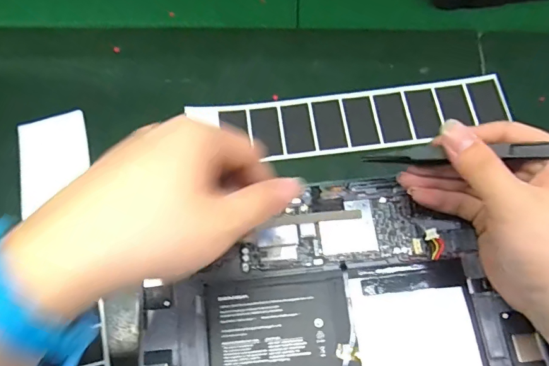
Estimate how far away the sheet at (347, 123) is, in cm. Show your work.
Opposite edges: (186, 115), (498, 82)
Actual size ≈ 26.6 cm
Size in pixels = √((498 − 186)² + (115 − 82)²) = 314 px
Focal length ≈ 440 px
Depth = focal length × actual size ÷ size in pixels = 440 × 26.6 ÷ 314 = 37.3 cm
